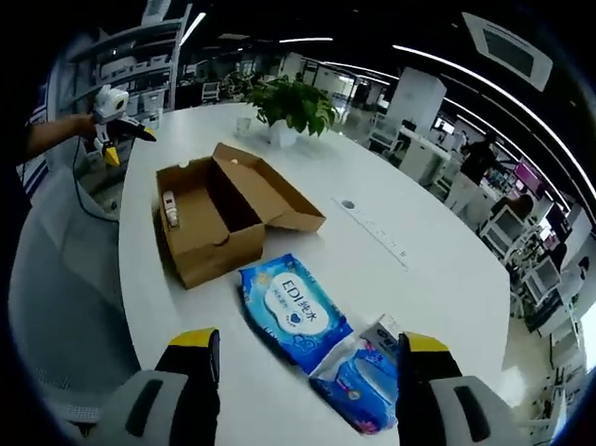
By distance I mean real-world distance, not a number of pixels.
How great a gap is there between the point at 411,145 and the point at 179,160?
3122 millimetres

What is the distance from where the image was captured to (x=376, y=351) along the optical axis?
0.226m

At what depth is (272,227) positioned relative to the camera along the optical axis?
1.449 ft

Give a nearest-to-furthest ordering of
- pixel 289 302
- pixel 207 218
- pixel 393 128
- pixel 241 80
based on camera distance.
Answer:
pixel 289 302, pixel 207 218, pixel 393 128, pixel 241 80

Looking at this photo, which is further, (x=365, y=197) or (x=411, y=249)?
(x=365, y=197)

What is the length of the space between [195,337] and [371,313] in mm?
324

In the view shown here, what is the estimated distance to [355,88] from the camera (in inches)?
190.39

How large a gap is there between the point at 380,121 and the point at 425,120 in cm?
244.5

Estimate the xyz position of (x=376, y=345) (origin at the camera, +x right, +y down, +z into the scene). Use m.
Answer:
(0.123, 0.193, 0.256)

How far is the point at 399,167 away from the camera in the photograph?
289.7cm

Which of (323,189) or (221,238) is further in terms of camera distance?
(323,189)

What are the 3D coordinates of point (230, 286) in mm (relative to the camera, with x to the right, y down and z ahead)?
(-116, 107, 315)

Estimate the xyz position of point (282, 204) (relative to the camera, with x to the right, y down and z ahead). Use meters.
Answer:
(-0.037, -0.044, 0.472)

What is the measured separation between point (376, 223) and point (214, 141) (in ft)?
2.372

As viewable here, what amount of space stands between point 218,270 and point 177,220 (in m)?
0.172

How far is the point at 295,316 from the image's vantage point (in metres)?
0.263

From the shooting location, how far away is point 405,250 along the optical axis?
18.66 inches

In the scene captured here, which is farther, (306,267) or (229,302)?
(306,267)

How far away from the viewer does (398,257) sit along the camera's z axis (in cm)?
45.1

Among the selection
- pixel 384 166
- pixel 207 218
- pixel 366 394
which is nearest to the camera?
pixel 366 394

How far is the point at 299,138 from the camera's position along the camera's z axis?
3.128 ft

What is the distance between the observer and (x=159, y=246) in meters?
0.338

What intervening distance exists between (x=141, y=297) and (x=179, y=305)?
0.081 meters
